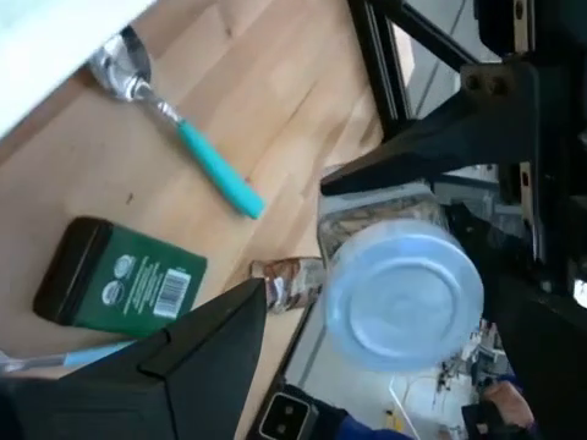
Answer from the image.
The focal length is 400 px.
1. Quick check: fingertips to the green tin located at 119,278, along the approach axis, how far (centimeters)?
Approximately 9.9 cm
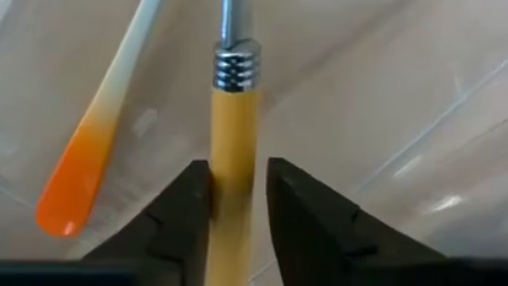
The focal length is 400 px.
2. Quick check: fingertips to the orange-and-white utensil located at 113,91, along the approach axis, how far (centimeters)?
Approximately 1.0 cm
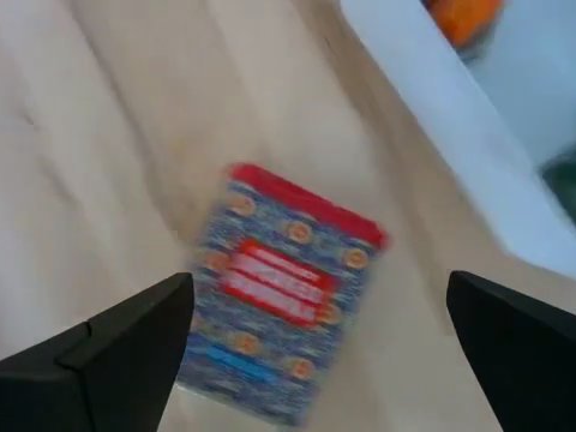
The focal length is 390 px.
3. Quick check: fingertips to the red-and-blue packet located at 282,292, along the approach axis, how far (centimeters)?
Approximately 2.5 cm
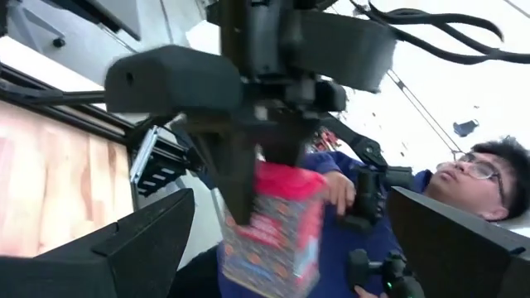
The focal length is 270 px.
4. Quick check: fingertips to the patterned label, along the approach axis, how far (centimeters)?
Approximately 4.3 cm
